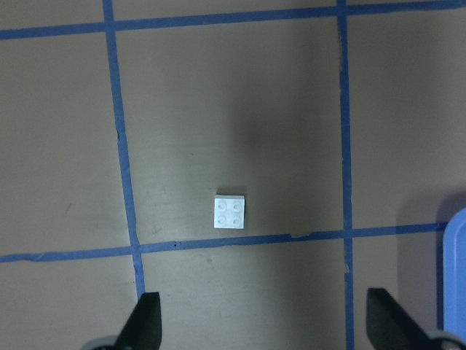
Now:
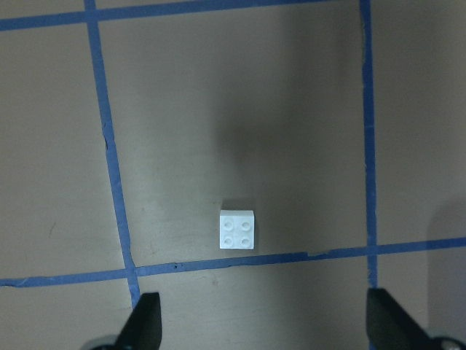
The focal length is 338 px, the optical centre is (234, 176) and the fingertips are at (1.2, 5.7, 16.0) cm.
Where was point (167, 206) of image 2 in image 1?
[169, 191]
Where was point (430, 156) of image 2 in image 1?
[398, 152]
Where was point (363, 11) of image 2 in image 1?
[340, 26]
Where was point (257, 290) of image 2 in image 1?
[246, 268]
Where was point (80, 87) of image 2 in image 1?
[97, 87]
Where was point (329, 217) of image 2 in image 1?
[310, 203]
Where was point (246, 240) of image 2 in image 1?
[236, 221]
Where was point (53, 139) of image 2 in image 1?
[71, 130]
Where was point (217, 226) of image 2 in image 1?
[212, 209]
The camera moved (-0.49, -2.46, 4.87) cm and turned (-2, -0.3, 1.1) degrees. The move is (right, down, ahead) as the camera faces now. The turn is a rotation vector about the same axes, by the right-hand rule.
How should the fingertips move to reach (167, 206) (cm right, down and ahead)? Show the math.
Match in image 1: (169, 191)
Lens distortion: small
Without the rotation = (169, 191) rotated by (2, 0.3, -1.1) degrees = (171, 180)
Disparity in y = 180 - 206 = -26 px
Pixels from centre = 180 - 176 = 4 px
Depth = (focal length · move down - pixels from centre · move ahead) / disparity = (338 · (-2.46) - 4 · 4.87) / (-26) = (-831.48 - 19.48) / (-26) = -850.96 / (-26) = 32.7 cm
Right of the camera = (x - centre x) · depth / focal length = (167 - 234) · 32.7 / 338 = -6.5 cm
Down from the camera = (y - centre y) · depth / focal length = (206 - 176) · 32.7 / 338 = 2.9 cm
Offset = (right, down, depth) - fingertips = (-6.5, 2.9, 32.7) - (1.2, 5.7, 16.0) = (-7.7, -2.8, 16.7) cm
Between the fingers? no
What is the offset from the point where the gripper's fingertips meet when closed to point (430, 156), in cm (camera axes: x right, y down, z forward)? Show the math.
Match in image 1: (398, 152)
Lens distortion: small
Without the rotation = (398, 152) rotated by (2, 0.3, -1.1) degrees = (400, 137)
Disparity in x = 400 - 430 = -30 px
Pixels from centre = 400 - 234 = 166 px
Depth = (focal length · move right - pixels from centre · move ahead) / disparity = (338 · (-0.49) - 166 · 4.87) / (-30) = (-165.62 - 808.42) / (-30) = -974.04 / (-30) = 32.5 cm
Right of the camera = (x - centre x) · depth / focal length = (430 - 234) · 32.5 / 338 = 18.8 cm
Down from the camera = (y - centre y) · depth / focal length = (156 - 176) · 32.5 / 338 = -1.9 cm
Offset = (right, down, depth) - fingertips = (18.8, -1.9, 32.5) - (1.2, 5.7, 16.0) = (17.6, -7.6, 16.5) cm
Between the fingers? no
